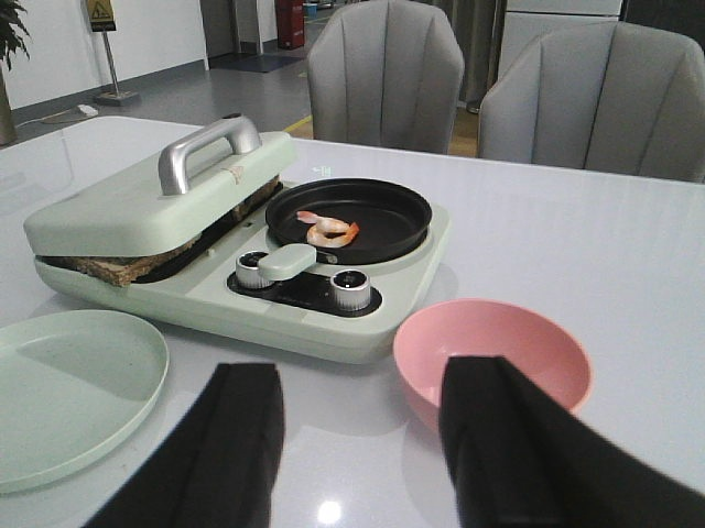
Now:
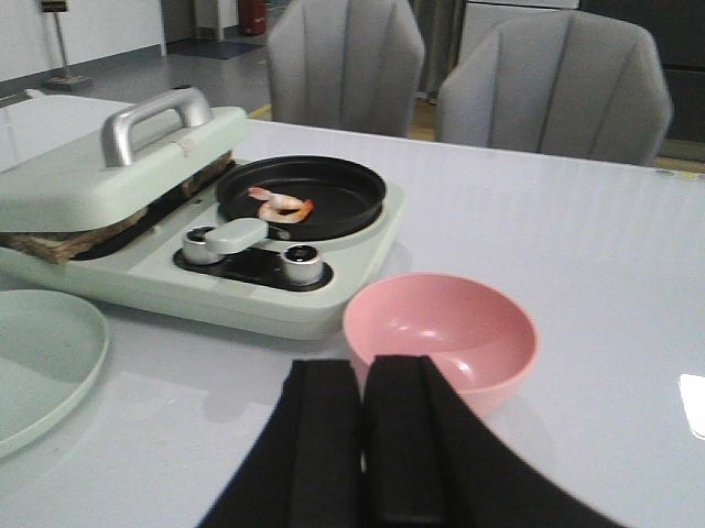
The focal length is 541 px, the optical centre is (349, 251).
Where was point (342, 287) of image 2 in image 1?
[390, 313]
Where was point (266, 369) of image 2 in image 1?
[316, 391]
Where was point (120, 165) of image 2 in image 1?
[177, 193]
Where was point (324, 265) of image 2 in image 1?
[372, 290]
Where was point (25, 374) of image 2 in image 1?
[92, 393]
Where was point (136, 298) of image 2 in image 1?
[192, 320]
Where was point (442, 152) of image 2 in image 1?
[483, 169]
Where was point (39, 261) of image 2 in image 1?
[103, 283]
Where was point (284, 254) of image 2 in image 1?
[333, 280]
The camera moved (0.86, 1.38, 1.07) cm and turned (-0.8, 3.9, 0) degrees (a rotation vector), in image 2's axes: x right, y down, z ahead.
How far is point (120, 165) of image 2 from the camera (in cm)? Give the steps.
Same point in image 1: (177, 193)
Lens distortion: small
Corrected for the turn = (177, 193) rotated by (0.8, -3.9, 0) degrees = (135, 184)
Shift in y = 184 - 165 = 19 px
Pixels from centre = 184 - 251 = -67 px
Depth = (focal length · move down - pixels from centre · move ahead) / shift = (541 · 1.38 - (-67) · 1.07) / 19 = (746.58 - (-71.69)) / 19 = 818.27 / 19 = 43.1 cm
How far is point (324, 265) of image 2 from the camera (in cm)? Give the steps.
Same point in image 1: (372, 290)
Lens distortion: small
Corrected for the turn = (372, 290) rotated by (0.8, -3.9, 0) degrees = (335, 282)
Shift in y = 282 - 265 = 17 px
Pixels from centre = 282 - 251 = 31 px
Depth = (focal length · move down - pixels from centre · move ahead) / shift = (541 · 1.38 - 31 · 1.07) / 17 = (746.58 - 33.17) / 17 = 713.41 / 17 = 42.0 cm
